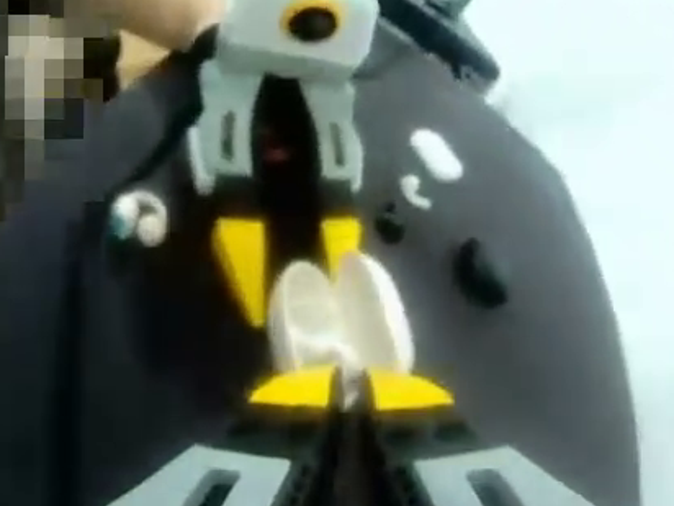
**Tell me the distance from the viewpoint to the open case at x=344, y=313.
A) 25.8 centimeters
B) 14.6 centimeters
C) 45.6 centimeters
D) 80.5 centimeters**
B

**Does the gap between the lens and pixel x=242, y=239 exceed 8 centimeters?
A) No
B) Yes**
B

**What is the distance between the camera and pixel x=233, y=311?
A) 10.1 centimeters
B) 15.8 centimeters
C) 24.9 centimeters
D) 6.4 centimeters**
B

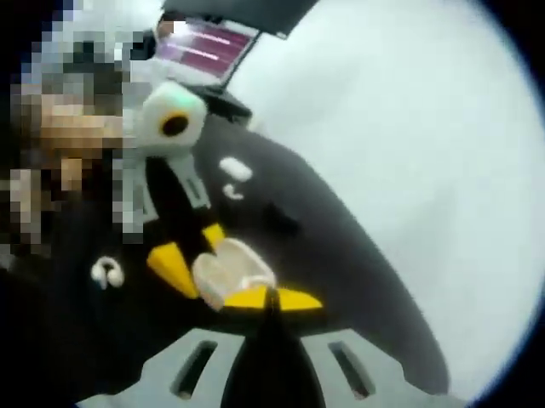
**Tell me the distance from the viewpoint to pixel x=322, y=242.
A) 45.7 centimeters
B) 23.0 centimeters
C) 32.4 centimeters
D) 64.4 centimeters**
C

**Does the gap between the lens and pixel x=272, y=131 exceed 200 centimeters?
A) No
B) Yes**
A

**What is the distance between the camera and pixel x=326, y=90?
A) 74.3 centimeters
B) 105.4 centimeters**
A

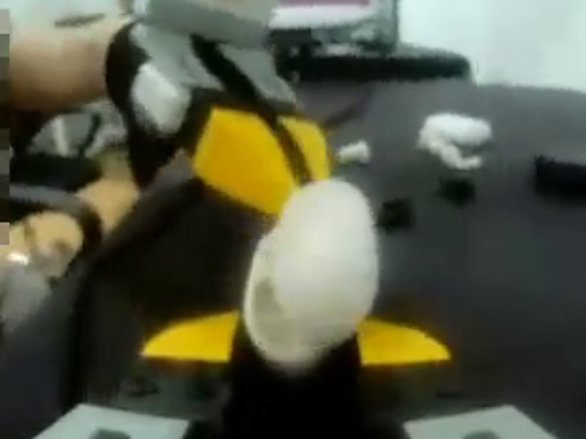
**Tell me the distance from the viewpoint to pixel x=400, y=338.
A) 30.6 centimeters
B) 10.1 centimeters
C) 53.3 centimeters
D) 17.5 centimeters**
B

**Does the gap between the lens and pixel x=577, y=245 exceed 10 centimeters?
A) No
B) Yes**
B

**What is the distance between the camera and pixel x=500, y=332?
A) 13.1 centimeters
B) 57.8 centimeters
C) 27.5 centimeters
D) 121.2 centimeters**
A

